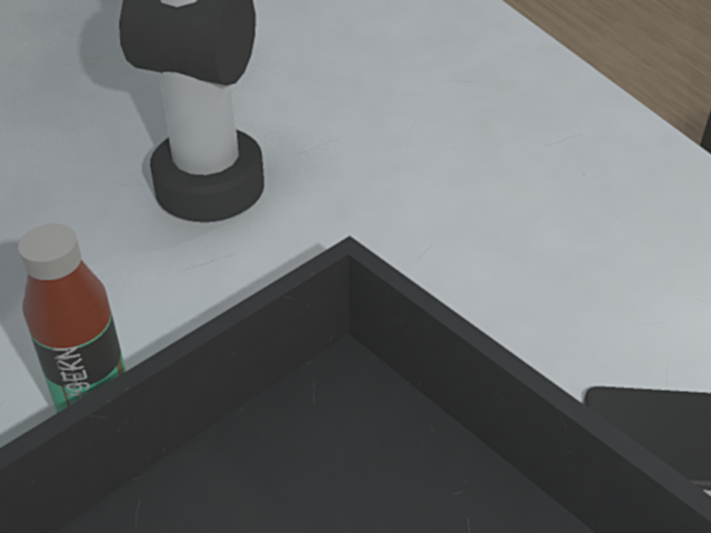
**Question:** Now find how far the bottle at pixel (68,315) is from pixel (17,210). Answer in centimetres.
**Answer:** 26.3

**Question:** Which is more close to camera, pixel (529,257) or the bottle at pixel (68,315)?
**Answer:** bottle at pixel (68,315)

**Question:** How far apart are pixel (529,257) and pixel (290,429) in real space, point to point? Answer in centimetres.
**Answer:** 22.7

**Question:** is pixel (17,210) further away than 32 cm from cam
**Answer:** yes

